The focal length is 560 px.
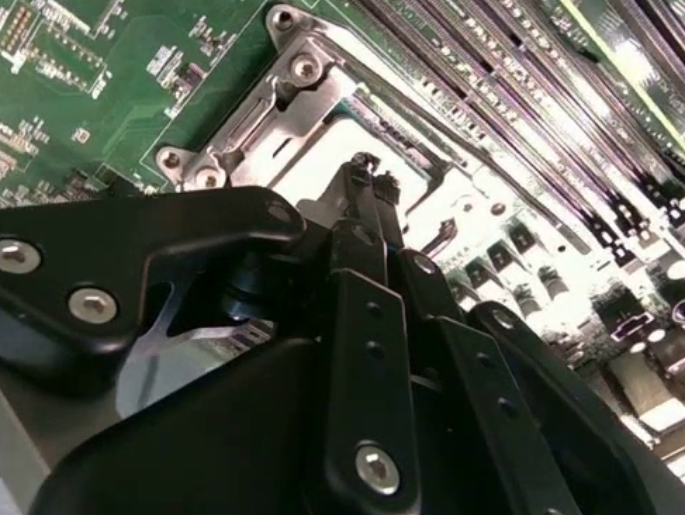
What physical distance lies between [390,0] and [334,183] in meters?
0.051

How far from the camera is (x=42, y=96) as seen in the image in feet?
0.516

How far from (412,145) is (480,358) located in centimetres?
9.2

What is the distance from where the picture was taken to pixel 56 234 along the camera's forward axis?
7.8 cm

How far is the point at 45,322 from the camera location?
0.065 metres

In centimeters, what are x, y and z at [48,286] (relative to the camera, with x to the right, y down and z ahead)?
(-3.8, 0.4, 7.0)

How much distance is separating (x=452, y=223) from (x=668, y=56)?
0.077 m

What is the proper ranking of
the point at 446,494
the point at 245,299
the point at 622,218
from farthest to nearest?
the point at 622,218, the point at 245,299, the point at 446,494

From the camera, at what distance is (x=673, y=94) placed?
0.170 meters

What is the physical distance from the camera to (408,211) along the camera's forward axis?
7.11 inches

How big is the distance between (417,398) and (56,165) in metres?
0.141

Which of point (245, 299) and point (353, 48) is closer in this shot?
point (245, 299)

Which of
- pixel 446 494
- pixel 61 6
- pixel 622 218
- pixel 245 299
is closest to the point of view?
pixel 446 494

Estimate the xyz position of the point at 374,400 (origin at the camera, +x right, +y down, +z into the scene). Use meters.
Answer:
(0.004, 0.019, 0.074)

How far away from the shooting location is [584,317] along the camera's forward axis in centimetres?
22.5

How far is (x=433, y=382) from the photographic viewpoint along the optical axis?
9.4 centimetres

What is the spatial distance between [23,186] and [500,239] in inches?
6.39

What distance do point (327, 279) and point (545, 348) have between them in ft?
0.160

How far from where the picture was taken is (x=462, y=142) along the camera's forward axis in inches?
6.84

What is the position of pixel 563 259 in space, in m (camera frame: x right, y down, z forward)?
(0.080, 0.001, 0.206)

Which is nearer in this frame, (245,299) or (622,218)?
(245,299)

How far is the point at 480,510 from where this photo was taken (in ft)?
0.240
